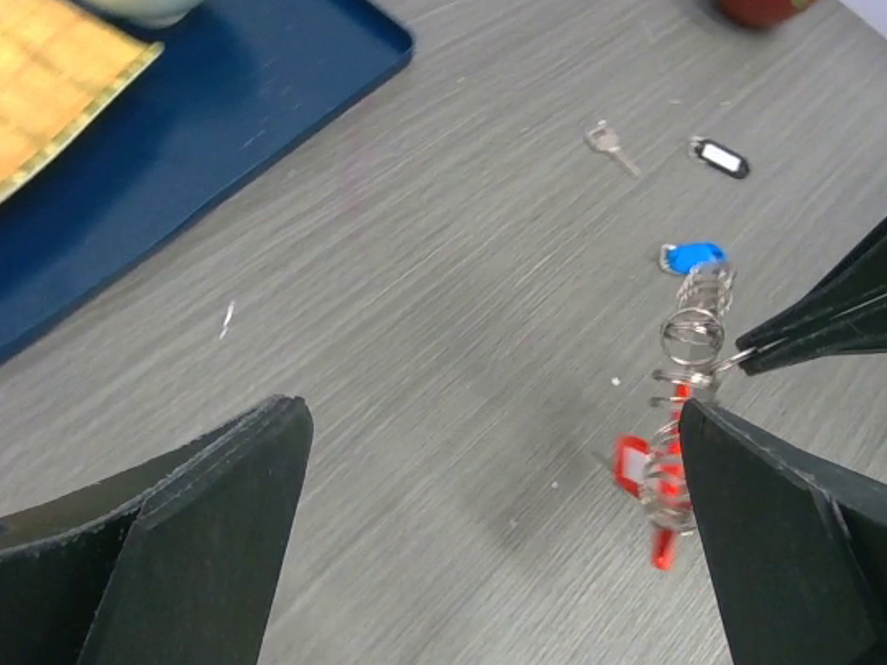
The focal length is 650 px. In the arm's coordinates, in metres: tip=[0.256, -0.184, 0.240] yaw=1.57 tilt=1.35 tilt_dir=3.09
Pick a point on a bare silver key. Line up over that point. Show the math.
Bare silver key: pixel (602, 138)
Spot straight below the gripper: (414, 548)
Gap right in the picture ~ 0.127 m
Gap up in the picture ~ 0.304 m
Picture right, in the arm's axes = (cos(yaw), sin(yaw)) = (cos(1.57), sin(1.57)) = (0.001, 1.000)
Picture up, in the arm's axes = (-sin(yaw), cos(yaw)) = (-1.000, 0.001)
Move = gap right * picture right + gap up * picture up = 0.127 * (0.001, 1.000) + 0.304 * (-1.000, 0.001) = (-0.304, 0.127) m
Goal = tip + move = (0.256, -0.184) + (-0.304, 0.127) = (-0.048, -0.057) m
Length of the move = sqrt((-0.304)**2 + 0.127**2) = 0.329 m
Lined up already (within 0.02 m)? 0.329 >= 0.02, so no
